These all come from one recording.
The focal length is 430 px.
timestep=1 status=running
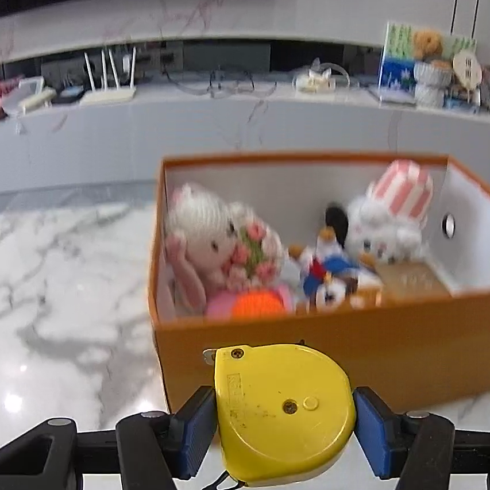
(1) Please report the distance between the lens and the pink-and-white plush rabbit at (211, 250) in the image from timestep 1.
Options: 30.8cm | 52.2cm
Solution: 30.8cm
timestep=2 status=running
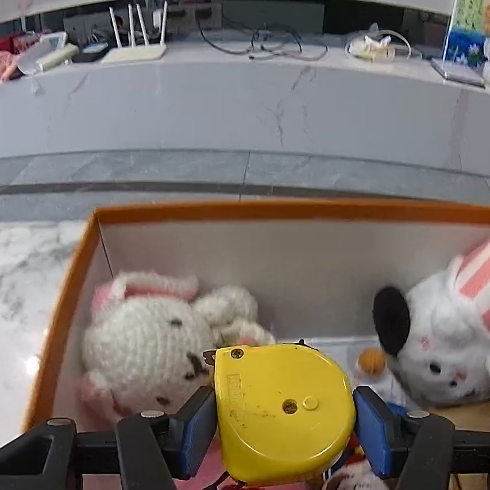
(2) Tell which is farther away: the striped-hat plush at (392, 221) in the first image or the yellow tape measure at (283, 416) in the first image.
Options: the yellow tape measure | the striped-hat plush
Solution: the striped-hat plush
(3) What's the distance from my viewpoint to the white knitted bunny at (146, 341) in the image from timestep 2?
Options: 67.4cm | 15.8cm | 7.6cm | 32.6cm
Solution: 15.8cm
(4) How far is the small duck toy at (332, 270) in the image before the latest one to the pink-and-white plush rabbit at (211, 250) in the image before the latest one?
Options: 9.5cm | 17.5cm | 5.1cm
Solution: 9.5cm
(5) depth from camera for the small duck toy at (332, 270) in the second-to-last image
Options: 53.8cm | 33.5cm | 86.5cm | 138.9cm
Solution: 33.5cm
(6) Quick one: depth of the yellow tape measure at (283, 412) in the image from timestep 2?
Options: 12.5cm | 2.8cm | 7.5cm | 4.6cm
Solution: 12.5cm
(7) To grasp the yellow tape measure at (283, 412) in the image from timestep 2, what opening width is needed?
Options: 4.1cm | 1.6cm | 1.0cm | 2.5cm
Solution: 4.1cm
